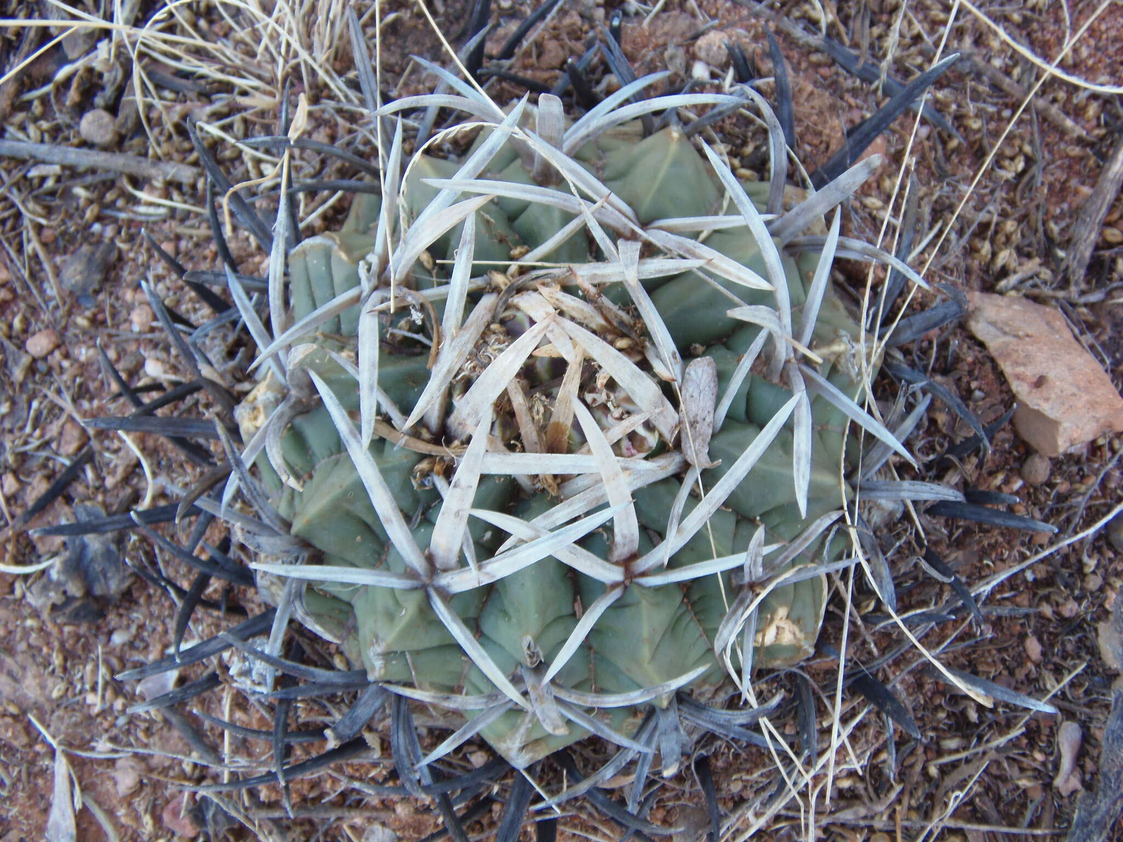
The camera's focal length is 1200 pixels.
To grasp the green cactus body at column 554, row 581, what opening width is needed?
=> I'd estimate 10 centimeters.
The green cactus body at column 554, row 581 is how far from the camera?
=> I'd say 18 centimeters.
